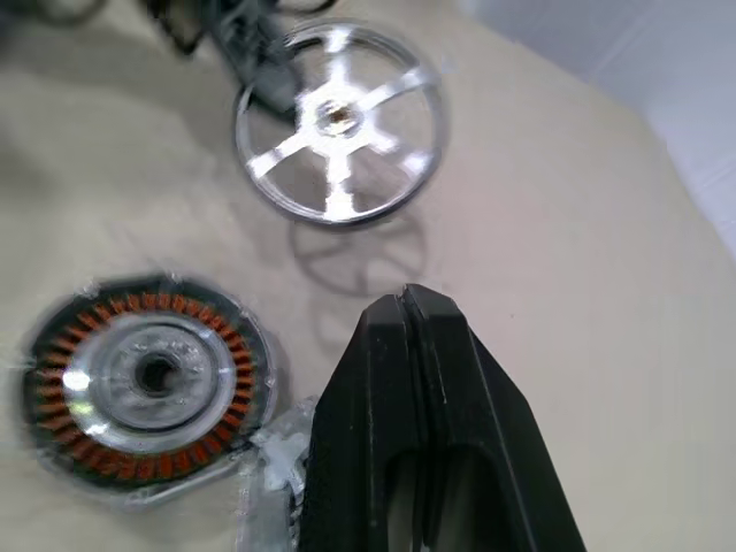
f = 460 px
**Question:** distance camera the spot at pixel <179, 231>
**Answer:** Its depth is about 25.8 centimetres.

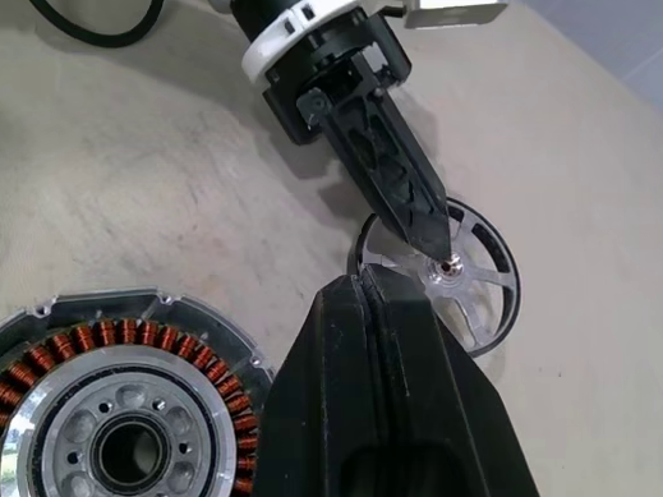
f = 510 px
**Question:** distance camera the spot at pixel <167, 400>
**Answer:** Its depth is about 14.8 centimetres.

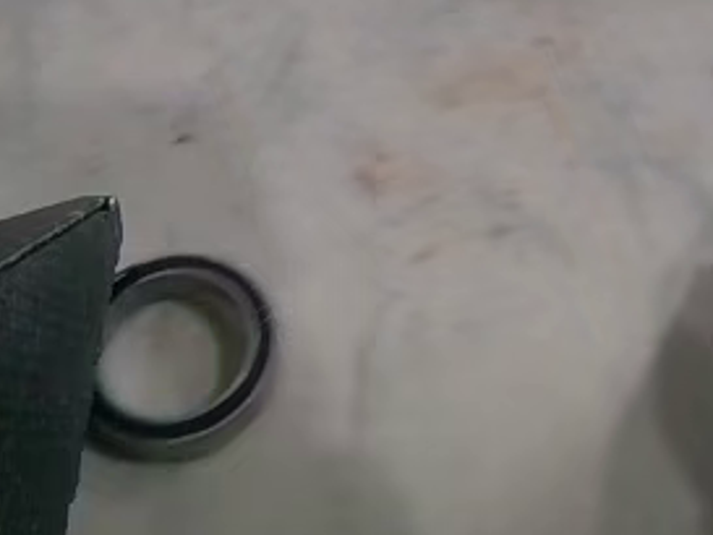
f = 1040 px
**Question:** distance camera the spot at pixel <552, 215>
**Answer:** Its depth is about 11.9 centimetres.

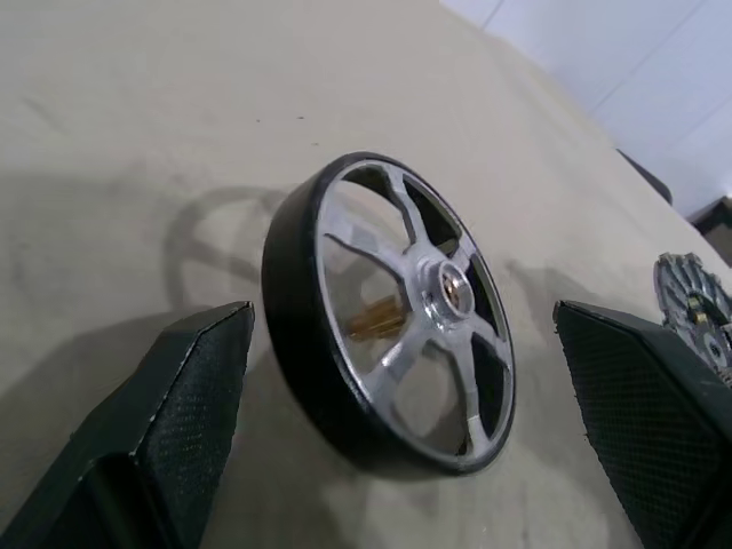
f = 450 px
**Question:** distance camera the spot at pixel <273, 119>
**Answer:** Its depth is about 17.7 centimetres.

